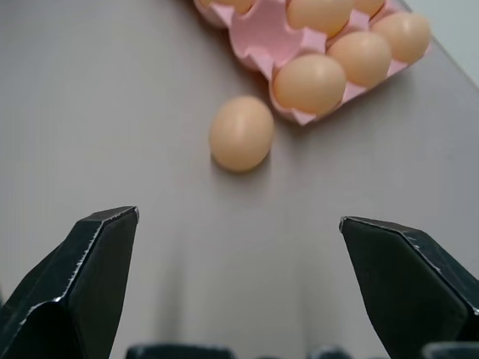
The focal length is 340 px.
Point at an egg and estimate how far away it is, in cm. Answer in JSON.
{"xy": [242, 126], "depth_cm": 19.6}
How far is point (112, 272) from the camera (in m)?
0.077
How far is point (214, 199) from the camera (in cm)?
20.7
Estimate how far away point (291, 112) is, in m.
0.214
